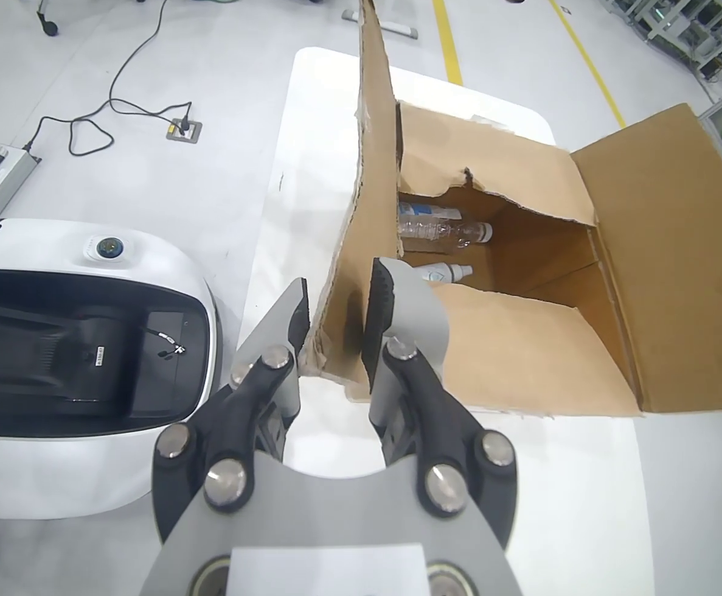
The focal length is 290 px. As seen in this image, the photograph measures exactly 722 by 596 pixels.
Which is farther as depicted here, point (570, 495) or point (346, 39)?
point (346, 39)

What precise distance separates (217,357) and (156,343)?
0.445 feet

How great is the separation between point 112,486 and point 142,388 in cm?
19.3

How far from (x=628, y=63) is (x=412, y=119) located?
157.75 inches

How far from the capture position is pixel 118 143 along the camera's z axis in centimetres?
98.4

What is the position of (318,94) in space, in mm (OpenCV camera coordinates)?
(-81, -375, 513)

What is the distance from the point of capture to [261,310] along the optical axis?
358 mm

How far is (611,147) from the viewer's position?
30.7cm

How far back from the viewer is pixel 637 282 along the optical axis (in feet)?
0.89

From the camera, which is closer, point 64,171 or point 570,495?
point 570,495

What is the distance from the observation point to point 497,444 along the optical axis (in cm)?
7.1

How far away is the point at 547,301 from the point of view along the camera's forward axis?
1.127ft

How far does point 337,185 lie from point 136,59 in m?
1.47

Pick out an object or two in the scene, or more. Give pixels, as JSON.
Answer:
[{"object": "clear plastic bottle", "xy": [445, 227]}]

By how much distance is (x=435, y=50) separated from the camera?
1726 mm

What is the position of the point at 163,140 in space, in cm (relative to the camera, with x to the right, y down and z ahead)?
(-77.1, -61.1, 104.0)

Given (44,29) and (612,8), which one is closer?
(44,29)

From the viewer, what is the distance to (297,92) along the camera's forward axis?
0.50 m
